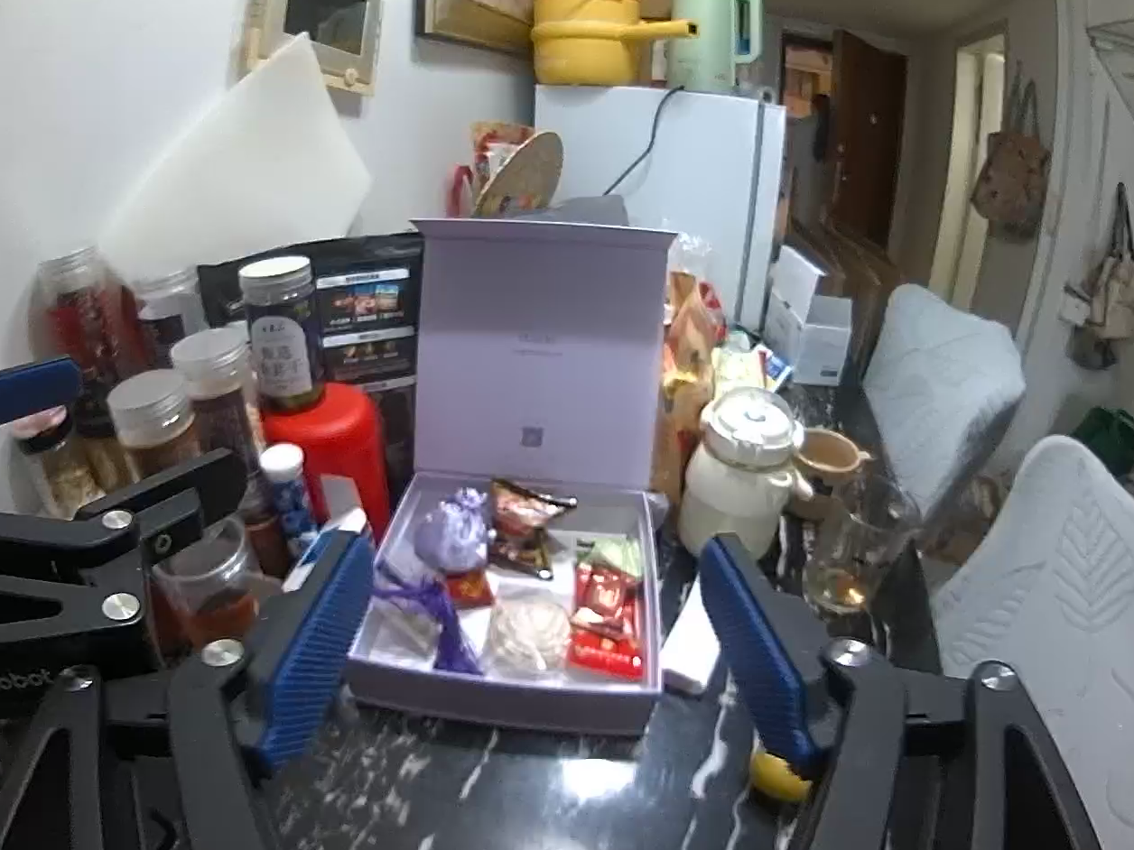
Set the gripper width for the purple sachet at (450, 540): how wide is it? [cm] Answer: 6.2 cm
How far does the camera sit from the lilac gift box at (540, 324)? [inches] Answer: 19.5 in
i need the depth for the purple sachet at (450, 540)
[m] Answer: 0.426 m
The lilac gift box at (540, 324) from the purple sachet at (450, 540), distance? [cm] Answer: 20.3 cm
